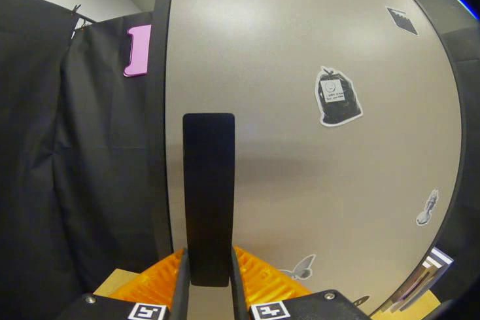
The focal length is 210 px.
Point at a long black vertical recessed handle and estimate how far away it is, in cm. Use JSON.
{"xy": [208, 127], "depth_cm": 11.5}
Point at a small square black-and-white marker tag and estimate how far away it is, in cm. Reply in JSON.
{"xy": [147, 312], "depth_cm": 6.0}
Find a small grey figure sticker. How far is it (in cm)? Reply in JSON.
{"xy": [301, 273], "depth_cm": 16.5}
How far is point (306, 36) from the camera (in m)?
0.135
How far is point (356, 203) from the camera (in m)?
0.150
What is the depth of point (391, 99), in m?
0.136
